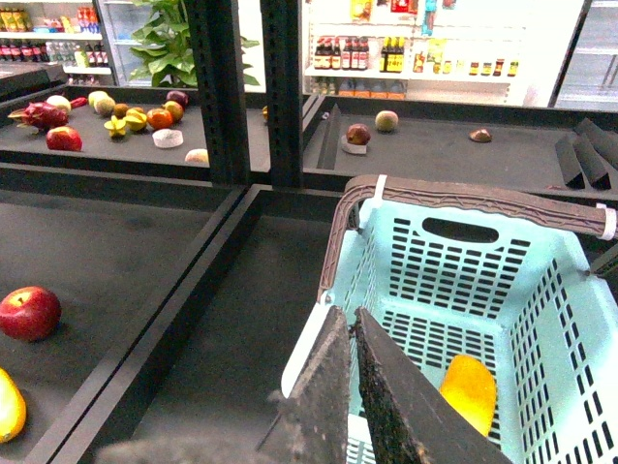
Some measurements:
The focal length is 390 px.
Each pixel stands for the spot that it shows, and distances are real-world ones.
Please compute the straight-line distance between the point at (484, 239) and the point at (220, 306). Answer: My estimate is 43.8cm.
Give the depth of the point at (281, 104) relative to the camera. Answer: 81.4cm or so.
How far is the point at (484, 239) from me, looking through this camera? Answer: 56.9cm or so.
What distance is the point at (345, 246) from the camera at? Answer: The camera is 45.4cm from the point at (345, 246).
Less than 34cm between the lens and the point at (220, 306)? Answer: no
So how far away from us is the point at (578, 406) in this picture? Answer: About 36.2cm.
